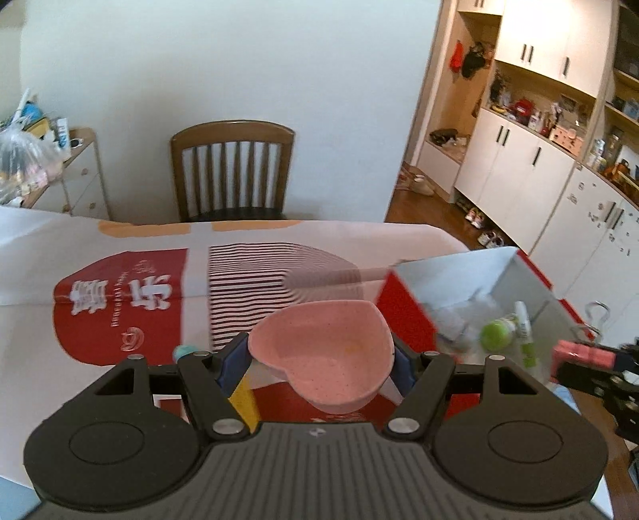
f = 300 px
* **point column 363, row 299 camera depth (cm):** 43
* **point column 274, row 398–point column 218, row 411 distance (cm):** 25
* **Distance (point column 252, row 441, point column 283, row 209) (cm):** 128
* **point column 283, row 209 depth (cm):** 129
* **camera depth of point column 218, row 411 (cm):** 7
